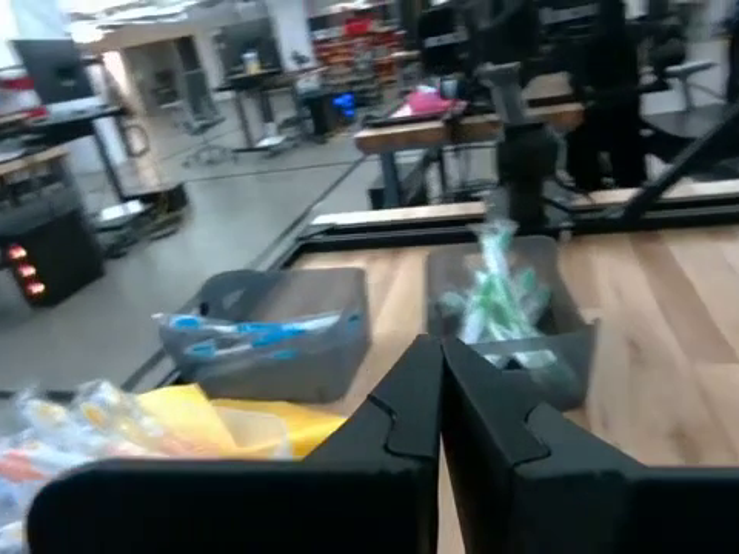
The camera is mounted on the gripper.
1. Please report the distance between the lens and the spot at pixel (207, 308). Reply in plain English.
It's 0.61 meters away.
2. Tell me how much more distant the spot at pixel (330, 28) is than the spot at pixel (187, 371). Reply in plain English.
Something like 4.46 meters.
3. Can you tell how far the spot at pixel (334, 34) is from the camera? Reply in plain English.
Approximately 4.99 meters.
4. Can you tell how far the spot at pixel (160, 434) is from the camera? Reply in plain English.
About 0.40 meters.
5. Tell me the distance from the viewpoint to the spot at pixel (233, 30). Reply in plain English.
Roughly 5.22 meters.
